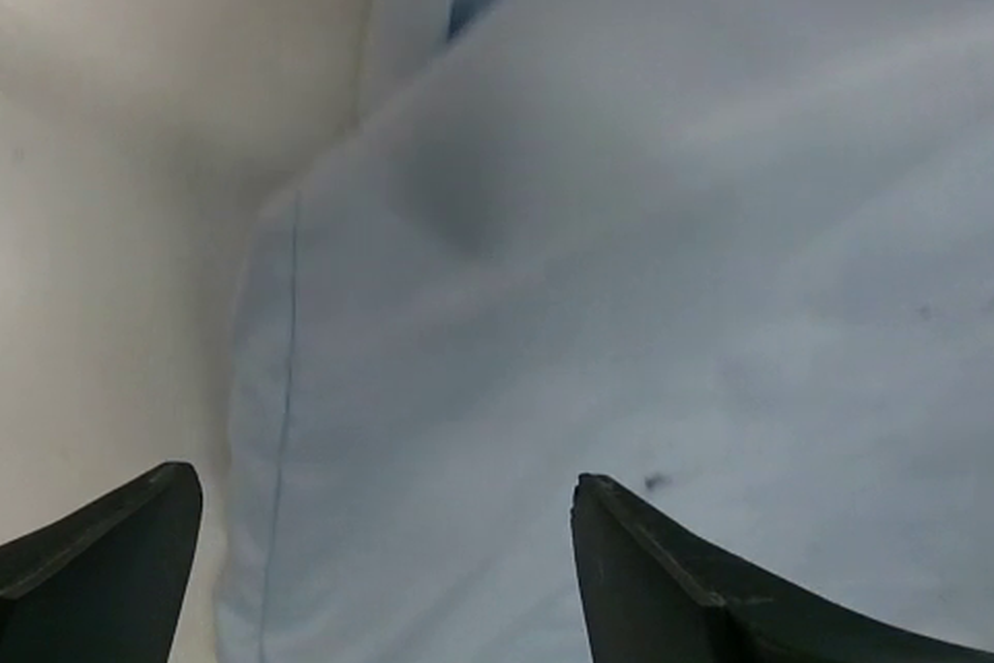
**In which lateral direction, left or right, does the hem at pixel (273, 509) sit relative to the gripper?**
Going by the photo, left.

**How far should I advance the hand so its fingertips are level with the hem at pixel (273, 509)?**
About 4 cm.

